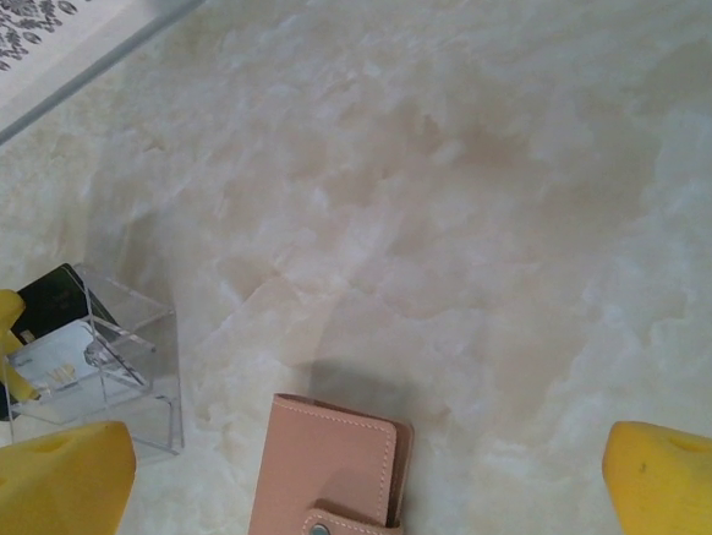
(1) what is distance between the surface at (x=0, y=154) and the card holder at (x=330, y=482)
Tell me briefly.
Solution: About 0.567 m apart.
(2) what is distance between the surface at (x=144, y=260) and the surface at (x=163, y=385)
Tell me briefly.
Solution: About 0.098 m apart.
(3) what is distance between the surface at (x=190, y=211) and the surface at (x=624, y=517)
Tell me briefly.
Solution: About 0.322 m apart.
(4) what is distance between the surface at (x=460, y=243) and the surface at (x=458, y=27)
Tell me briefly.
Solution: About 0.122 m apart.
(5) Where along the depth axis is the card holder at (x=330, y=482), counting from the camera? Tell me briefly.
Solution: Around 0.215 m.
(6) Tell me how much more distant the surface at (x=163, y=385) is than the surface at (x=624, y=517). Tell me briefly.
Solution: Just about 0.237 m.
